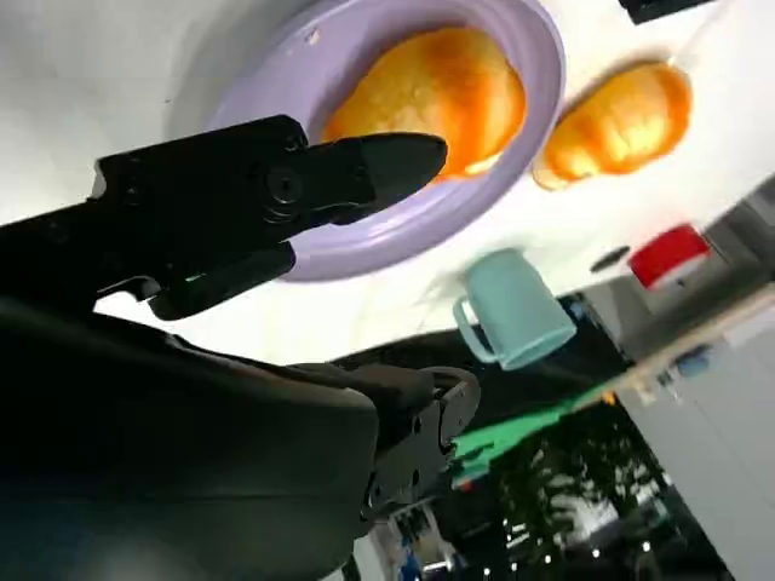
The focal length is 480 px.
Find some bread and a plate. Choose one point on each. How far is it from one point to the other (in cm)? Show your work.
Bread: at (448, 84), depth: about 19.4 cm
Plate: at (323, 51), depth: about 19.2 cm
Gap across the image: about 5.2 cm
Depth gap = 19.4 - 19.2 = 0.2 cm
Straight-line distance = sqrt(gap across the image^2 + depth gap^2) = sqrt(5.2^2 + 0.2^2) = 5.2 cm
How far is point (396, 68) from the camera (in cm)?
19.5
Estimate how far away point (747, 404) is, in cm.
208.0
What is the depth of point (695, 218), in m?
0.645
